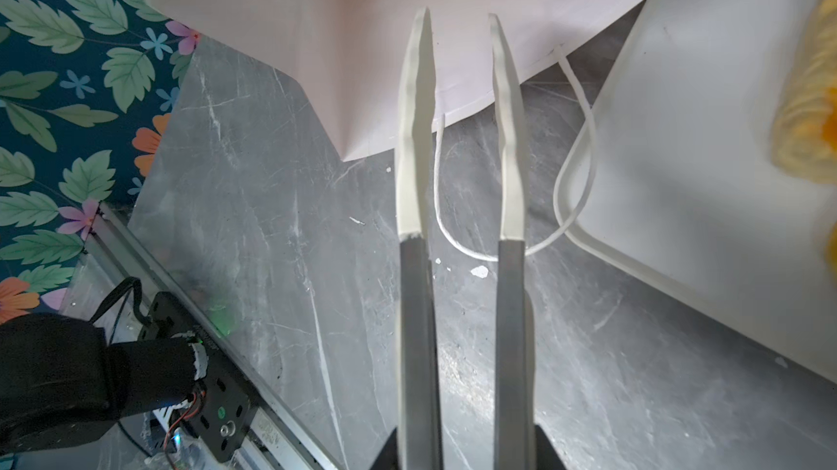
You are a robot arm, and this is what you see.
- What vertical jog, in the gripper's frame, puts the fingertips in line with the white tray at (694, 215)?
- It's 0.8 inches up.
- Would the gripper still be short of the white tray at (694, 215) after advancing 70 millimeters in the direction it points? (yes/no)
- yes
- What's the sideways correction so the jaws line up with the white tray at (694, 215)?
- Maybe 5.4 inches to the right.
